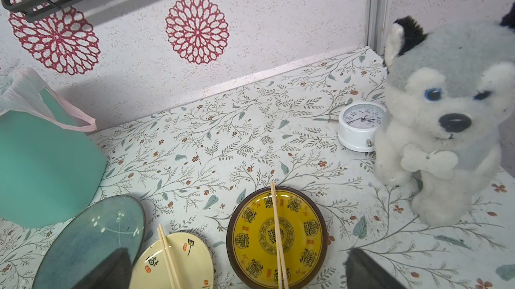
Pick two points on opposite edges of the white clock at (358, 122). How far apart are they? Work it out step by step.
Real span ≈ 9.6 cm
Edge pixels: (350, 149), (366, 101)
Span in pixels = √((366 - 350)² + (149 - 101)²) = 51 px
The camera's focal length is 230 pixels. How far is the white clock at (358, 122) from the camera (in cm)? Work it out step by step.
Depth = focal length × real span / span in pixels = 230 × 9.6 / 51 = 43.3 cm
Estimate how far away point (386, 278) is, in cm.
7.6
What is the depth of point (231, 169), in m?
0.479
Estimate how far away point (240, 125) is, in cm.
56.9
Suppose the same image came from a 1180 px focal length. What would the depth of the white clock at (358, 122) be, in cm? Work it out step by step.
Depth = focal length × real span / span in pixels = 1180 × 9.6 / 51 = 222.1 cm
